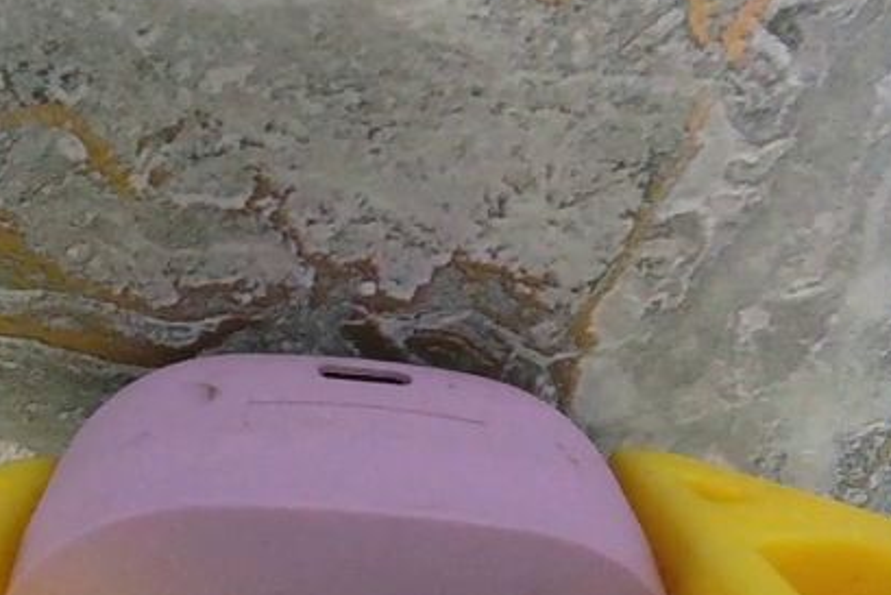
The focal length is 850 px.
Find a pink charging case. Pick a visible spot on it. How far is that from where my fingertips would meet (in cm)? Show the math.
Where the fingertips would meet: pixel (339, 497), depth ≈ 9.3 cm
Pink charging case: pixel (262, 524), depth ≈ 6.6 cm
Ahead = object depth - fingertip depth = 6.6 - 9.3 = -2.7 cm
Right of the fingertips ≈ -0.6 cm
Down from the fingertips ≈ -0.8 cm
Straight-line distance = sqrt(ahead^2 + right^2 + down^2) = sqrt((-2.7)^2 + (-0.6)^2 + (-0.8)^2) = 2.9 cm
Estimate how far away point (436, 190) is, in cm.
8.5
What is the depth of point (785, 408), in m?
0.10
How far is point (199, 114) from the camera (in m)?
0.08
